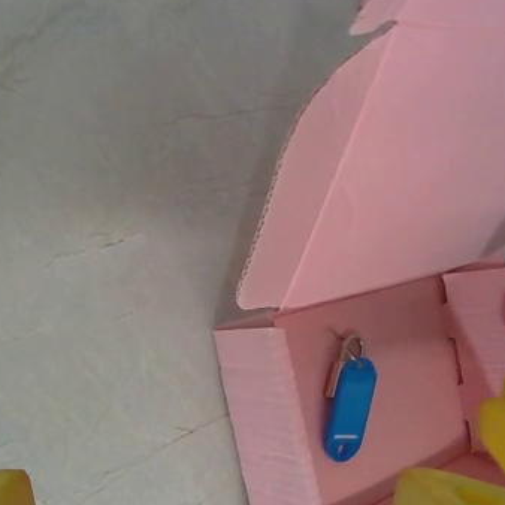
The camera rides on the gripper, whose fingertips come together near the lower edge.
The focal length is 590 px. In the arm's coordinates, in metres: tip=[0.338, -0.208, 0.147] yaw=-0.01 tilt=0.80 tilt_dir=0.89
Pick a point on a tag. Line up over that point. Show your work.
Tag: pixel (350, 404)
Spot straight below the gripper: (9, 430)
Gap right in the image ≈ 0.144 m
Gap up in the image ≈ 0.003 m
Image right, in the arm's axes = (cos(yaw), sin(yaw)) = (cos(-0.01), sin(-0.01)) = (1.000, -0.010)
Image up, in the arm's axes = (-sin(yaw), cos(yaw)) = (0.010, 1.000)
Move = gap right × image right + gap up × image up = 0.144 × (1.000, -0.010) + 0.003 × (0.010, 1.000) = (0.144, 0.002) m
Goal = tip + move = (0.338, -0.208) + (0.144, 0.002) = (0.482, -0.206) m
Length of the move = √(0.144² + 0.002²) = 0.144 m
Lined up before the move (within 0.02 m)? 0.144 ≥ 0.02, so no
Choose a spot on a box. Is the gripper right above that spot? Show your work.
Box: pixel (381, 414)
Spot straight below the gripper: (9, 430)
Gap right in the image ≈ 0.178 m
Gap up in the image ≈ -0.004 m
Image right, in the arm's axes = (cos(yaw), sin(yaw)) = (cos(-0.01), sin(-0.01)) = (1.000, -0.010)
Image up, in the arm's axes = (-sin(yaw), cos(yaw)) = (0.010, 1.000)
Move = gap right × image right + gap up × image up = 0.178 × (1.000, -0.010) + (-0.004) × (0.010, 1.000) = (0.178, -0.006) m
Goal = tip + move = (0.338, -0.208) + (0.178, -0.006) = (0.516, -0.214) m
Length of the move = √(0.178² + (-0.006)²) = 0.178 m
Lined up (within 0.02 m)? 0.178 ≥ 0.02, so no
